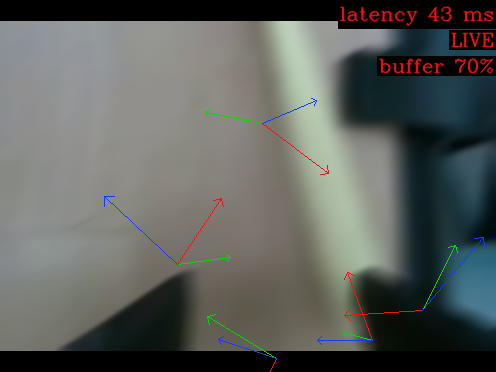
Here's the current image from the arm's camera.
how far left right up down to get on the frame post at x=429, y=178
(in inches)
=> right 2.5 in, up 0.8 in
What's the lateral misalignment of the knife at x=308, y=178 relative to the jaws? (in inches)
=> right 0.6 in
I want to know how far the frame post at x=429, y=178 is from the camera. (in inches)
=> 5.6 in
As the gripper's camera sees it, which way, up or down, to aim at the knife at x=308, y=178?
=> up
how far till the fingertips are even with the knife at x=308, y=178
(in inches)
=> 1.3 in
